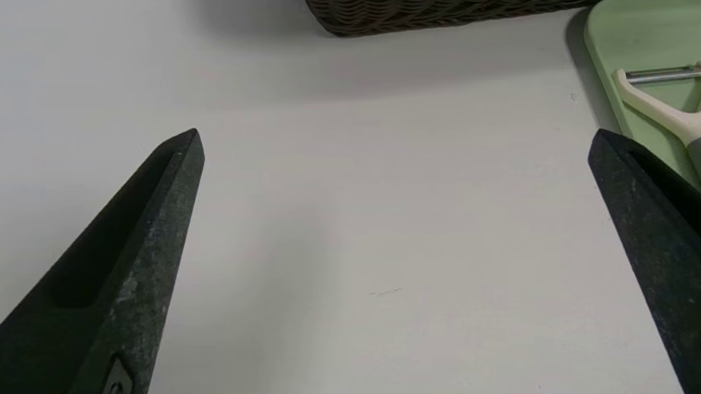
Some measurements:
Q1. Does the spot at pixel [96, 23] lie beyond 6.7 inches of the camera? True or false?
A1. True.

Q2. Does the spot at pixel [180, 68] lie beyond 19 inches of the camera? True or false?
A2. False.

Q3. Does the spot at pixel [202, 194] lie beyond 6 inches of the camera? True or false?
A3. True.

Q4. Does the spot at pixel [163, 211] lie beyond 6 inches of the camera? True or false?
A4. False.

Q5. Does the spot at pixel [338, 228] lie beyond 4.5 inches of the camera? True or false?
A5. True.

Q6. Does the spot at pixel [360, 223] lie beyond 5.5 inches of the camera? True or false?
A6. True.

